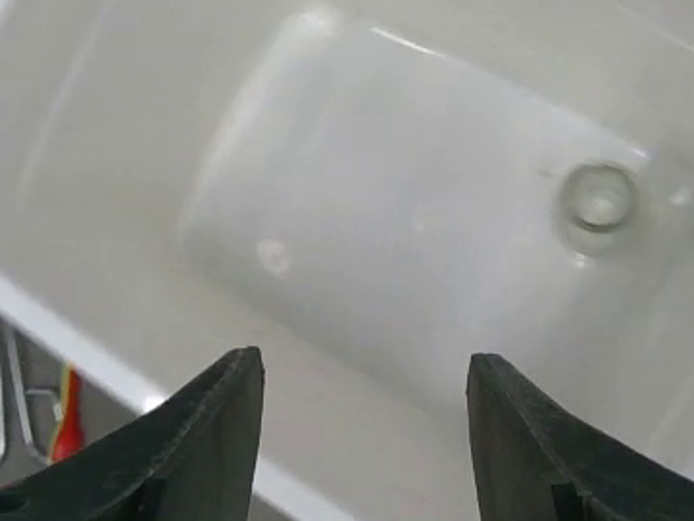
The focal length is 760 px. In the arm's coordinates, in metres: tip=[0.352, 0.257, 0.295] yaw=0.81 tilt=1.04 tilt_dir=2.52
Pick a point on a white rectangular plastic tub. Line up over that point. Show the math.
White rectangular plastic tub: pixel (39, 135)
Going straight down, the gripper lands at: (492, 381)
Gap right in the picture ≈ -0.194 m
Gap up in the picture ≈ 0.114 m
Picture right, in the arm's axes = (cos(yaw), sin(yaw)) = (cos(0.81), sin(0.81)) = (0.689, 0.724)
Picture up, in the arm's axes = (-sin(yaw), cos(yaw)) = (-0.724, 0.689)
Move = gap right × picture right + gap up × picture up = -0.194 × (0.689, 0.724) + 0.114 × (-0.724, 0.689) = (-0.216, -0.062) m
New position = tip + move = (0.352, 0.257) + (-0.216, -0.062) = (0.136, 0.195) m
Distance to move = √((-0.216)² + (-0.062)²) = 0.225 m
Lined up before moving (within 0.02 m)? 0.225 ≥ 0.02, so no
